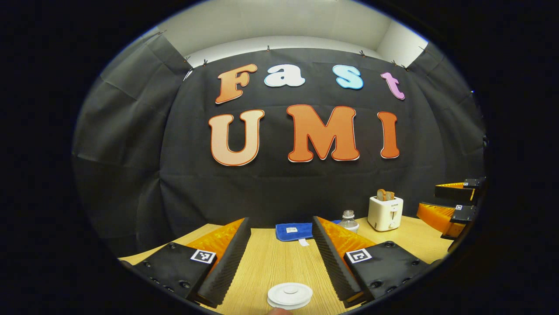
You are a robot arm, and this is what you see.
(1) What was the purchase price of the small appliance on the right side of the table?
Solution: The photo cannot show this.
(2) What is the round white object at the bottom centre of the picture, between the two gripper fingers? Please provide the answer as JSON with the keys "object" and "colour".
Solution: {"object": "round, flat disc resembling a lid", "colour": "white"}
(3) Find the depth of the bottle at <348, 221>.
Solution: 26.8 centimetres.
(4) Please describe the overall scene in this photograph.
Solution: The photograph is a wide-angle, circular view of a light wooden table in front of a black fabric backdrop bearing large decorative letters. Two gripper fingers with orange and black parts extend into the foreground, each carrying a black-and-white square marker. Several items rest on the table, including a blue cloth, a clear bottle, a white toaster and a round white disc.
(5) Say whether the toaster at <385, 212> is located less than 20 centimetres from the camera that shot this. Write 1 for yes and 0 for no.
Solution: 0
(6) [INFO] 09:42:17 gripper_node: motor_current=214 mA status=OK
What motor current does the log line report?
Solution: 214 mA
